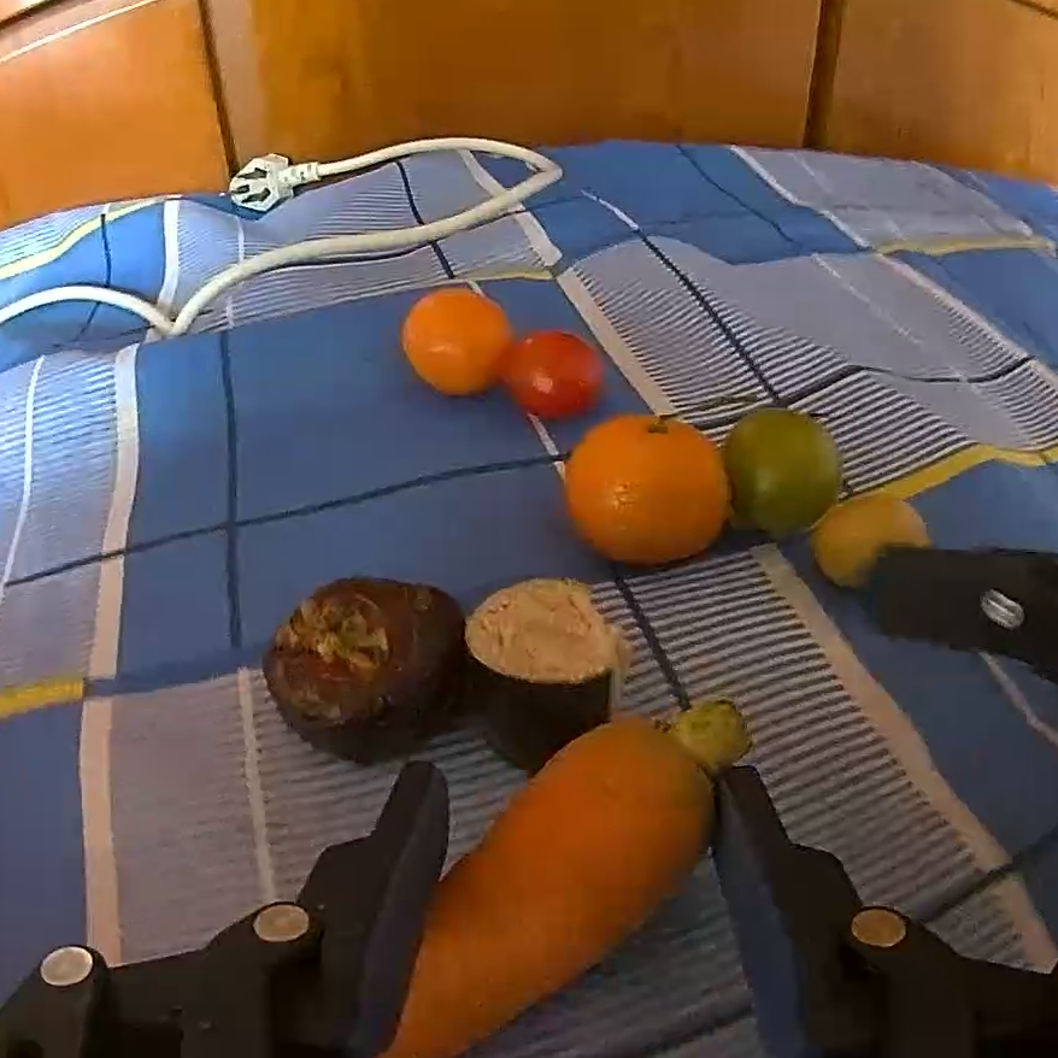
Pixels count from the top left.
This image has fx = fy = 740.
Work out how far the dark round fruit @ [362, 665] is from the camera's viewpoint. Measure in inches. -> 5.4 inches
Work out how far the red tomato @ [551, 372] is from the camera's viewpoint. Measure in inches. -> 8.4 inches
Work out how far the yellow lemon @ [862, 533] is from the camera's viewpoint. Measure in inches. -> 6.8 inches
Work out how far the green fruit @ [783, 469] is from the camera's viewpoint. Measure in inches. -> 7.1 inches
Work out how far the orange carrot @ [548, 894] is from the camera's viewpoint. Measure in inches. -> 4.0 inches
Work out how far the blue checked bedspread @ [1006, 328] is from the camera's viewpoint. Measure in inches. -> 11.1 inches
